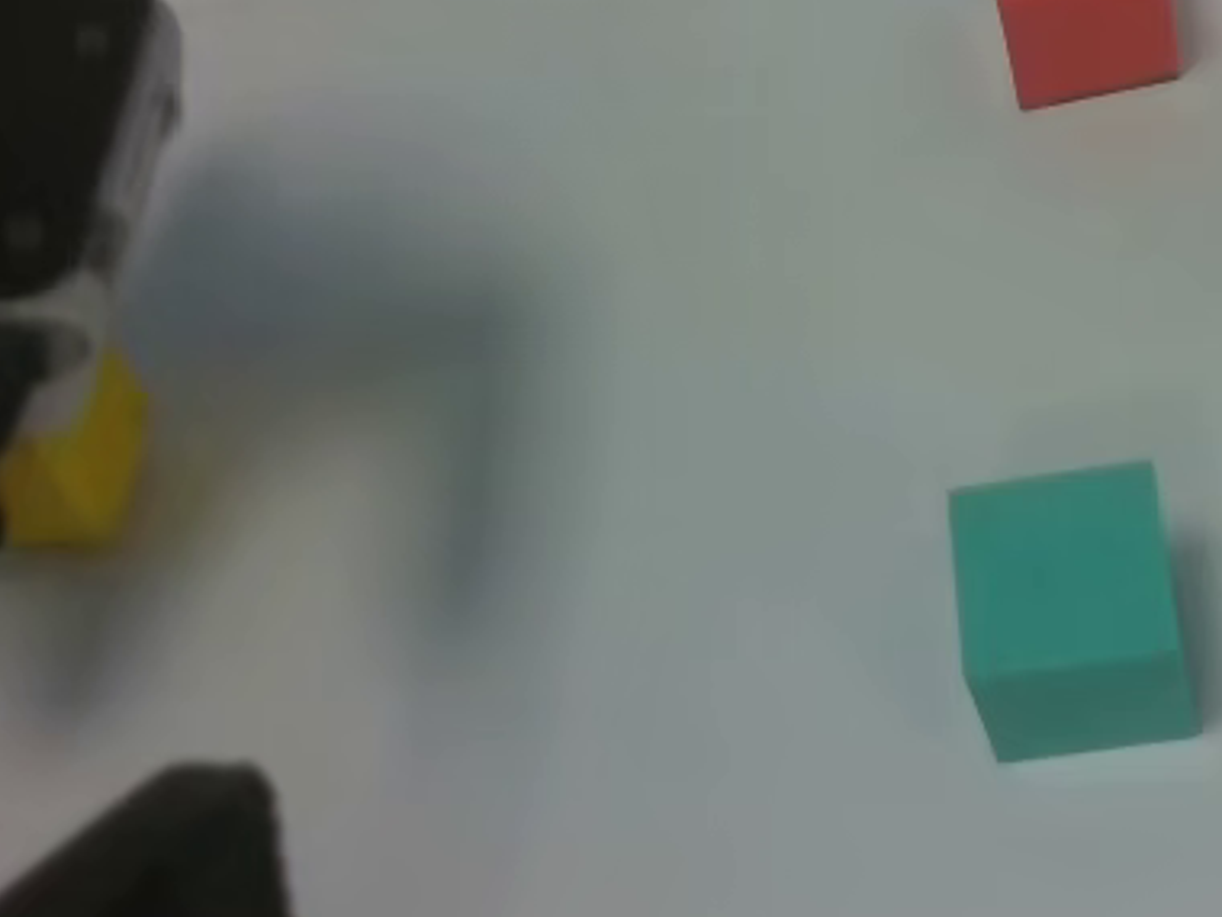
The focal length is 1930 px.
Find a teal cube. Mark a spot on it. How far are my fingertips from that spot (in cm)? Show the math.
Where the fingertips would meet: pixel (962, 850), depth: about 12.0 cm
Teal cube: pixel (1069, 612), depth: about 34.9 cm
Forward = object depth - fingertip depth = 34.9 - 12.0 = 22.9 cm
Right of the fingertips: about 2.8 cm
Down from the fingertips: about 1.6 cm
Straight-line distance = sqrt(forward^2 + right^2 + down^2) = sqrt(22.9^2 + 2.8^2 + 1.6^2) = 23.1 cm
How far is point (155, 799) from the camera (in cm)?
11.0
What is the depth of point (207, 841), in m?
0.106
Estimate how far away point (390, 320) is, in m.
0.468
